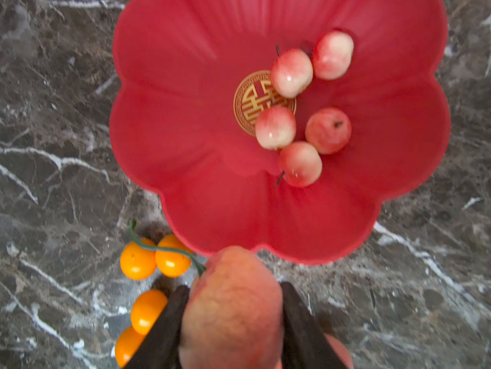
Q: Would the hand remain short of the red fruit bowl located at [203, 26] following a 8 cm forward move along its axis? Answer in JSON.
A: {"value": true}
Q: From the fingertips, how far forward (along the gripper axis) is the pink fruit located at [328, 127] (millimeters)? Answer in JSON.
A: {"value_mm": 109}
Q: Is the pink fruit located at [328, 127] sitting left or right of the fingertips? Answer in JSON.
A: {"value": "right"}
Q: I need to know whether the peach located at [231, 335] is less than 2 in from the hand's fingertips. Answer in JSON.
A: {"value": true}
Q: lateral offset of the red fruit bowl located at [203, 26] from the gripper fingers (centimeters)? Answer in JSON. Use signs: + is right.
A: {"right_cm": -3.1}
